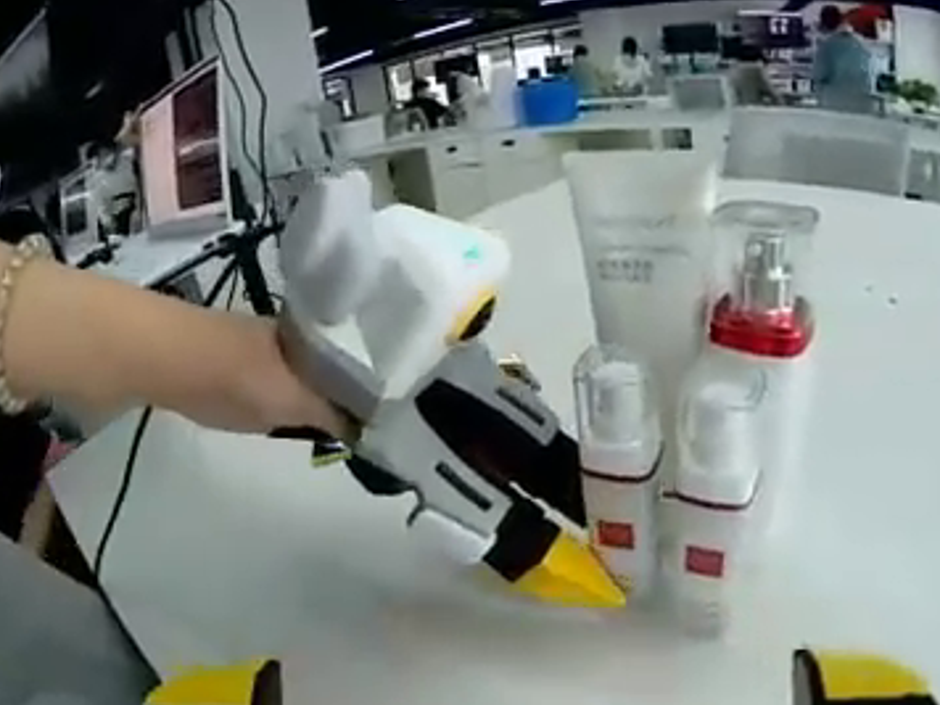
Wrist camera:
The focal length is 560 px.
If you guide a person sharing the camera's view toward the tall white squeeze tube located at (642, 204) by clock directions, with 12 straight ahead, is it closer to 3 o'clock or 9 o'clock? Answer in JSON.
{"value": "3 o'clock"}
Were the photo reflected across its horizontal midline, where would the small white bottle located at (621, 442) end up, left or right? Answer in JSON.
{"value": "right"}
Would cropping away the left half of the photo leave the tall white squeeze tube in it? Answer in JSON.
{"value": "yes"}
